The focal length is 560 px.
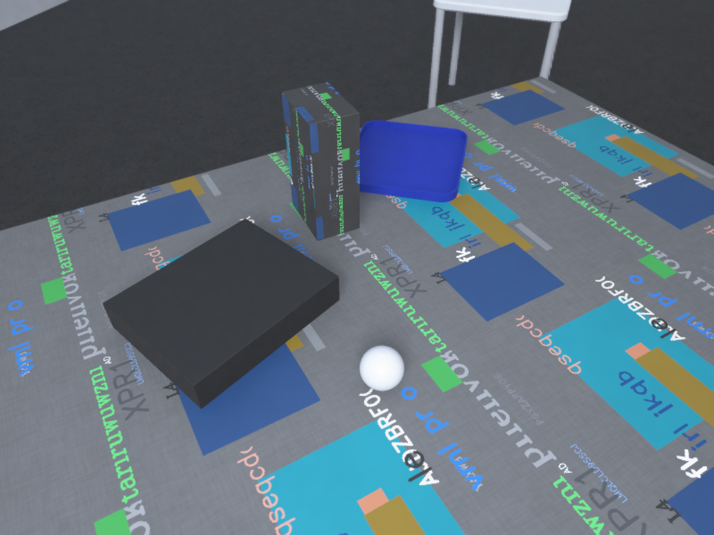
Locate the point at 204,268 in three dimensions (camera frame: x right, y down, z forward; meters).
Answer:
(-0.168, 0.001, 0.621)

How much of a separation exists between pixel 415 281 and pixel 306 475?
265mm

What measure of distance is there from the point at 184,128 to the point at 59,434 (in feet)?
6.056

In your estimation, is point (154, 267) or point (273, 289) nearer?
point (273, 289)

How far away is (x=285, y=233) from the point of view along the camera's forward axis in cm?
72.7

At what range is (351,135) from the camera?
636 mm

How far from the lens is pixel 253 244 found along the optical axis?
0.651 metres

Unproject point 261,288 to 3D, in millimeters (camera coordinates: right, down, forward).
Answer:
(-102, 22, 598)

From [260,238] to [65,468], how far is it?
0.994 ft

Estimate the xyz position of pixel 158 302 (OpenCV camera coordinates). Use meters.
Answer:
(-0.205, 0.036, 0.583)

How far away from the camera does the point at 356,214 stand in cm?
71.5

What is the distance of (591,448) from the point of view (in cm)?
50.1

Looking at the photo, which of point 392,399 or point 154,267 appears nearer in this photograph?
point 392,399

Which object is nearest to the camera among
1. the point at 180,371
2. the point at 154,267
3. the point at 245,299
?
the point at 180,371

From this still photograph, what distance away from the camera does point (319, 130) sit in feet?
2.016

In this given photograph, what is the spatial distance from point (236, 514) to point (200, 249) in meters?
0.301

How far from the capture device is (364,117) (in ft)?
7.357

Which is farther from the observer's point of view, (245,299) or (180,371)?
(245,299)

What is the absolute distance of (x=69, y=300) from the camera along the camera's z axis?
0.640 m

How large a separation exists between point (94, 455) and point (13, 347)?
0.176 m

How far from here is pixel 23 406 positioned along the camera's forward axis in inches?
21.11

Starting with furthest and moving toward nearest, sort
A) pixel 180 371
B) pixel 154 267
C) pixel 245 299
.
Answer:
pixel 154 267 → pixel 245 299 → pixel 180 371

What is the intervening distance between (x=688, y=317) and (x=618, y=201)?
0.711 ft
